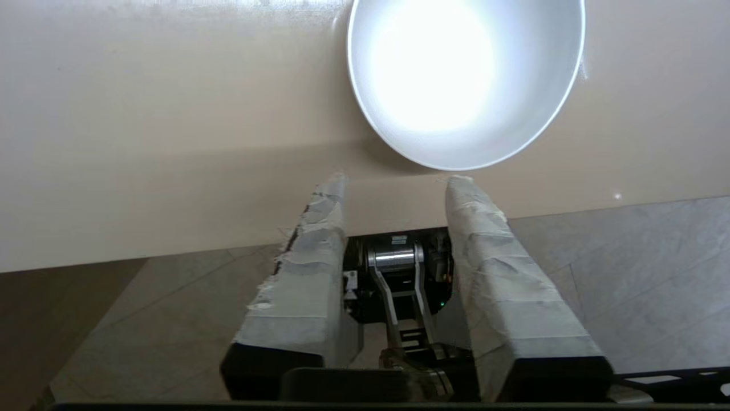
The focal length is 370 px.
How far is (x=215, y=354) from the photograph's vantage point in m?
1.33

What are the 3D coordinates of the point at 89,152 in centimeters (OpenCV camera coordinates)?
(-15.8, -3.3, 21.3)

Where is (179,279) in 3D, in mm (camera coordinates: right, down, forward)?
(-605, 226, 1217)

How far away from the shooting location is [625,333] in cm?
158.4

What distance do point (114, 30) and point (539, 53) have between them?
0.733 ft

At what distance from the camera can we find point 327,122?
0.23 metres

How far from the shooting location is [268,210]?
244 millimetres

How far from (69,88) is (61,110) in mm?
13

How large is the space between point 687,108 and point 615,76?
0.07 metres

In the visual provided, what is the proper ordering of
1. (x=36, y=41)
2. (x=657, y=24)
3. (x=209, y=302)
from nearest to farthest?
(x=36, y=41) → (x=657, y=24) → (x=209, y=302)

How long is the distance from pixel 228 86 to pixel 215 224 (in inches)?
3.41

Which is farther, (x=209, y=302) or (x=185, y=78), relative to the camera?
(x=209, y=302)

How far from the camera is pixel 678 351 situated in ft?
5.51

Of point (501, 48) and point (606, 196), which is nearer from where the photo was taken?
point (501, 48)

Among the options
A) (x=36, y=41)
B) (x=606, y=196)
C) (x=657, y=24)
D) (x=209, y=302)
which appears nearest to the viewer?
(x=36, y=41)

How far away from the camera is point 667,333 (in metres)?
1.62

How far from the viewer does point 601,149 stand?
27.5 cm

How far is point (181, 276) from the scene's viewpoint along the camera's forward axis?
121.5cm

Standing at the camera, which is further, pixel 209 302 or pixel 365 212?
pixel 209 302

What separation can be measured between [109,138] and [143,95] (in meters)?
0.03

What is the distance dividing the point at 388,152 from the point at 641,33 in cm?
19.0

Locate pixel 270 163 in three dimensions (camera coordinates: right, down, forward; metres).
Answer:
(-0.059, -0.029, 0.234)

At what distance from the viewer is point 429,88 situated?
0.22m
